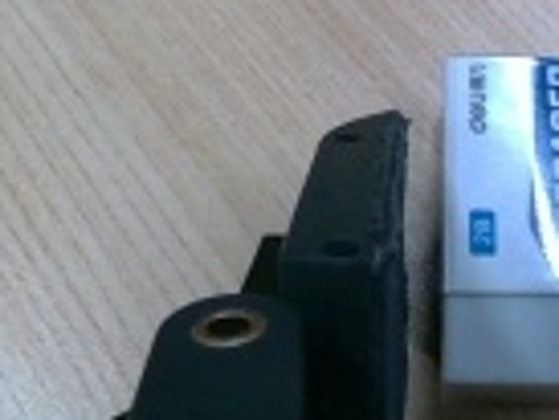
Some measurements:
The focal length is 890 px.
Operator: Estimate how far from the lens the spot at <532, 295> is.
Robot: 8.6 centimetres
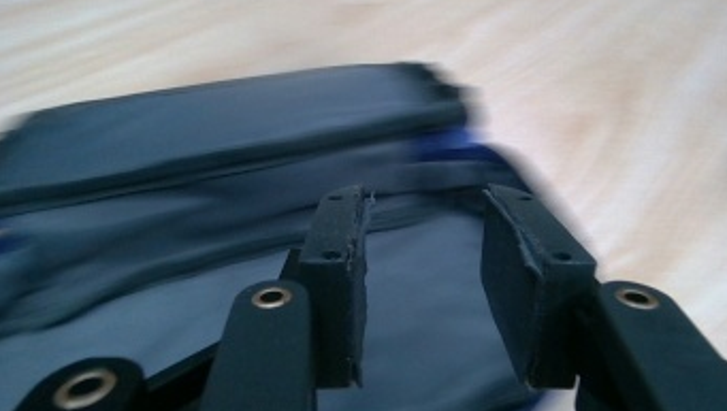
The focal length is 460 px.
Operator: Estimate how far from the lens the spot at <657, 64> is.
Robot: 27.6 centimetres
